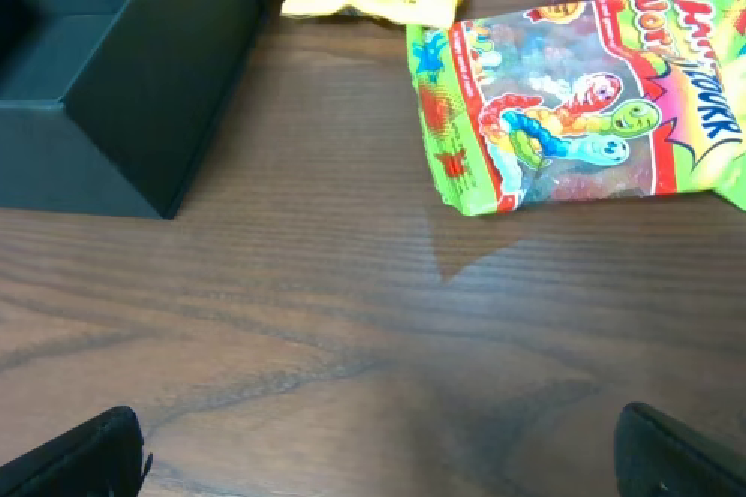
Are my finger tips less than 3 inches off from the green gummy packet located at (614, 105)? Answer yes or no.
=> No
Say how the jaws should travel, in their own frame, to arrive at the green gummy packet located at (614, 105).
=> Right 4.1 inches, up 1.9 inches and forward 5.8 inches
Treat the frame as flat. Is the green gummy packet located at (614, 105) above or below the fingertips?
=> Above
